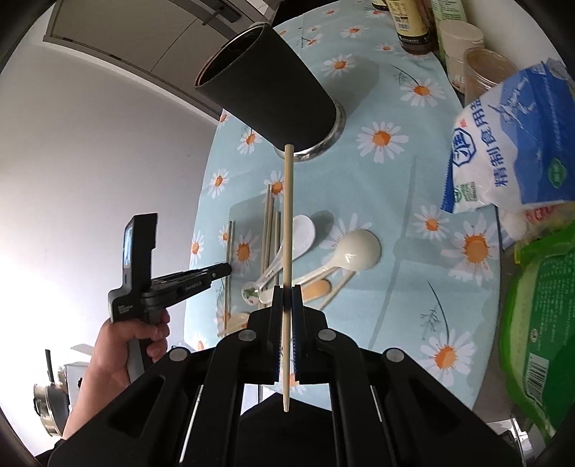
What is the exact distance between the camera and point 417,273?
0.181m

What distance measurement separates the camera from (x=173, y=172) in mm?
1411

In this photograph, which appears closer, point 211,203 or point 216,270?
point 216,270

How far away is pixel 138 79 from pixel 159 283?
1.710 meters

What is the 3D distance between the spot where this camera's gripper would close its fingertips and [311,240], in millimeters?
116

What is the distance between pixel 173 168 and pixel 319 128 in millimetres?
1488

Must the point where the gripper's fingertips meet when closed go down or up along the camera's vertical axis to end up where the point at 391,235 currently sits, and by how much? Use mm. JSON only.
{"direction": "up", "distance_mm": 40}

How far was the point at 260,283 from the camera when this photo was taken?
0.275 metres

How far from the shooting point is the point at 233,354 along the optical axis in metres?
0.067

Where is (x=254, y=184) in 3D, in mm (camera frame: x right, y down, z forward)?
(-46, -83, 332)

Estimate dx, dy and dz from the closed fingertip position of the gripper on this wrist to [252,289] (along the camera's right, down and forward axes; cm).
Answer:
(-4.4, 2.9, 14.9)

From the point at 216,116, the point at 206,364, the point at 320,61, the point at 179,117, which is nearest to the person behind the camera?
the point at 206,364

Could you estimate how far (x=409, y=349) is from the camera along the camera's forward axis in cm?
16.8

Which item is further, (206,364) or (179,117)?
(179,117)

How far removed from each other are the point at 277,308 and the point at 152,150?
1604 millimetres

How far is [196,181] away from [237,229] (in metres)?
1.457

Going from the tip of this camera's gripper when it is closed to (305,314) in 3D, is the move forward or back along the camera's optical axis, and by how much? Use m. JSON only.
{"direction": "back", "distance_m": 0.032}

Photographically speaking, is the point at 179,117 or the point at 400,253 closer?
the point at 400,253

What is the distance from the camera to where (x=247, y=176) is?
0.348 m

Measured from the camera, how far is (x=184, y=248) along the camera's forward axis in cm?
150.3

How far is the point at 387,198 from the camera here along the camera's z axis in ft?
0.695

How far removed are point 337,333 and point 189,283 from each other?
0.194 meters

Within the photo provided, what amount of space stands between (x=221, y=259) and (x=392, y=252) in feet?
0.836

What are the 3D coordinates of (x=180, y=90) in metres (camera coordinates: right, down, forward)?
(-0.776, -1.104, 1.236)

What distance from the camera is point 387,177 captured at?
21.5 cm

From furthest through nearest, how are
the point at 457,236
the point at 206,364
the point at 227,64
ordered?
1. the point at 227,64
2. the point at 457,236
3. the point at 206,364

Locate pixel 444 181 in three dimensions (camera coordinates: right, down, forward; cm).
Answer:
(16.1, -5.8, 17.6)
